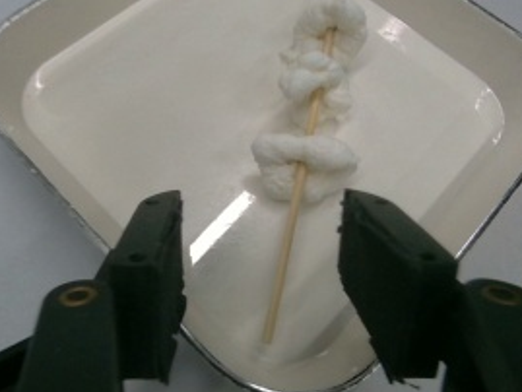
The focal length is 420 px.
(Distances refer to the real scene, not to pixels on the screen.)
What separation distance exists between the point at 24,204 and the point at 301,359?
96mm

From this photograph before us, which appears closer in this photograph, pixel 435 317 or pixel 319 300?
pixel 435 317

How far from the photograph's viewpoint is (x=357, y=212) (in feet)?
0.297

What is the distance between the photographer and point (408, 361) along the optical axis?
72 mm

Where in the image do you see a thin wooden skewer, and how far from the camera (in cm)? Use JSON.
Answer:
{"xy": [284, 260], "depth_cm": 12.8}

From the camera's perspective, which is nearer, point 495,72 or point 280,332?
point 280,332

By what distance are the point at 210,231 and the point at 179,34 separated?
3.09 inches

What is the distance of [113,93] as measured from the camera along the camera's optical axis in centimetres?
14.3

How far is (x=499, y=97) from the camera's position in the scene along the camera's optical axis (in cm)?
16.3

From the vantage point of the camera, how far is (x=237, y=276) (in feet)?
0.412

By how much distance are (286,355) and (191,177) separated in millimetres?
61

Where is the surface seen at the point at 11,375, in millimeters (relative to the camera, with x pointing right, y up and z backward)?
(-38, -27, -59)

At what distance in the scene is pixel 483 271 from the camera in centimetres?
14.0

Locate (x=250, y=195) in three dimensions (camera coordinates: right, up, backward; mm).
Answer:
(-3, 0, -136)

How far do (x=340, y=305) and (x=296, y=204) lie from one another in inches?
1.29

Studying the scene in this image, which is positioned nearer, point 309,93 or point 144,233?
point 144,233

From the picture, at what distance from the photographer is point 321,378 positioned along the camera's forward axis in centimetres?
10.6

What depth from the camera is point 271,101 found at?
5.91 inches
